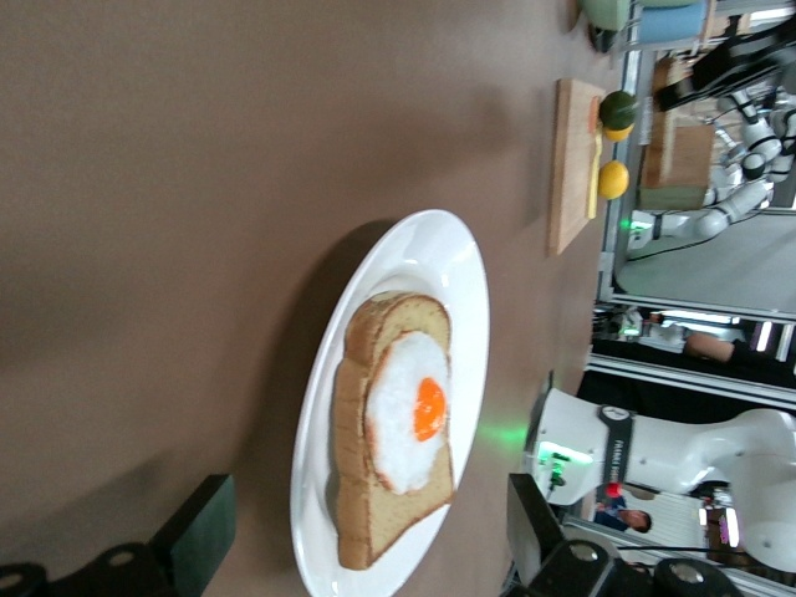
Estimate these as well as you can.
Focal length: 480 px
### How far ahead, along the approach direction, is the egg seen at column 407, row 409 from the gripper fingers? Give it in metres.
0.090

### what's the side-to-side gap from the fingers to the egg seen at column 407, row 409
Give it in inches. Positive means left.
-0.5

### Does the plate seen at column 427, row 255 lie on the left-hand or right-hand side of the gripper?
right

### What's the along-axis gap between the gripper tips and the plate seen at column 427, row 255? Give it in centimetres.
12.6

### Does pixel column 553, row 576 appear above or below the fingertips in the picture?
below

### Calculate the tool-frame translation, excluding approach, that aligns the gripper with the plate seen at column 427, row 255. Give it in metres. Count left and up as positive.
[-0.025, 0.080]

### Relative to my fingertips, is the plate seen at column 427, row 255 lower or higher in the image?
higher

